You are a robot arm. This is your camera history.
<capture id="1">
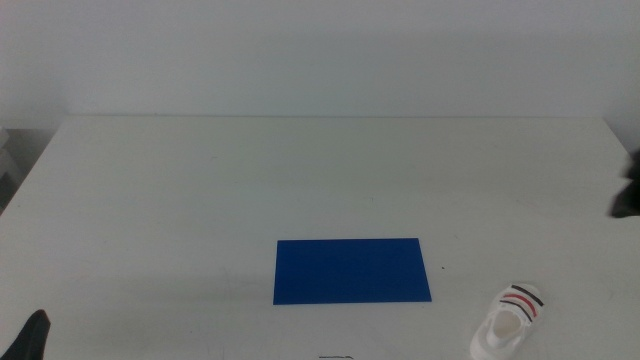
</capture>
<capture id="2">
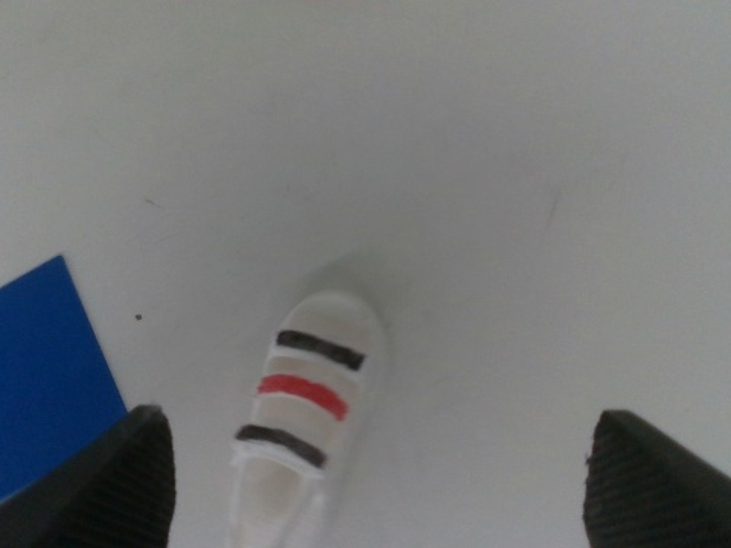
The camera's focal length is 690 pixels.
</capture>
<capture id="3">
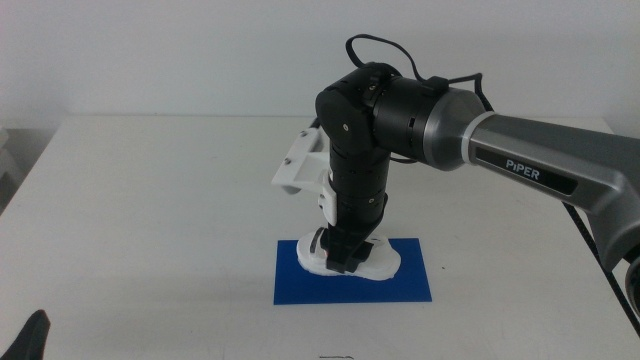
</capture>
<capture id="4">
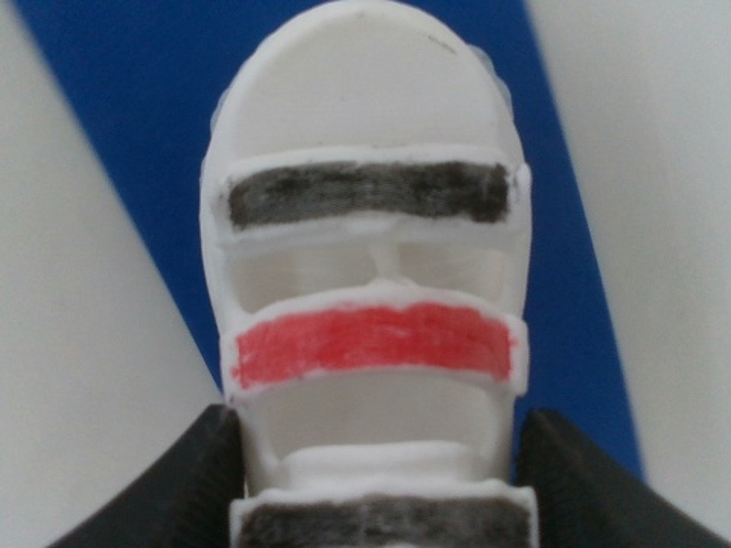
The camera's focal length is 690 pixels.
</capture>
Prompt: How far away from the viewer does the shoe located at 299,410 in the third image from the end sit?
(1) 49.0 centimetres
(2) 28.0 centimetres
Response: 2

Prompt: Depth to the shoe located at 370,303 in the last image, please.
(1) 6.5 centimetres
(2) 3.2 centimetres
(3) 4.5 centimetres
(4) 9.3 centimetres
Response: 4

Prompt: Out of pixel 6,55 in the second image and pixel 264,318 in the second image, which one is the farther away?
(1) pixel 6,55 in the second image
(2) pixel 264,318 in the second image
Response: 1

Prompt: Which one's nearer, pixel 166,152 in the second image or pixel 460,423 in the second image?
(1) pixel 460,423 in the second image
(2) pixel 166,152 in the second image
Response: 1

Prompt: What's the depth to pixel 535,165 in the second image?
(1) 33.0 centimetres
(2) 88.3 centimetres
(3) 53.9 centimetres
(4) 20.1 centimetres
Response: 1

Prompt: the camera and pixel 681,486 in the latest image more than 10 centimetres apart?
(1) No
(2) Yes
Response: 2

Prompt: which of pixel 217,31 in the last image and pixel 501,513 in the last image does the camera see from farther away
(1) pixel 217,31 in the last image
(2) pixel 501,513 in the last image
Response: 1

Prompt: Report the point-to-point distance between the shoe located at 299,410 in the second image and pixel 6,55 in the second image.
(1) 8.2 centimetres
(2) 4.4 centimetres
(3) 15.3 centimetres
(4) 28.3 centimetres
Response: 4

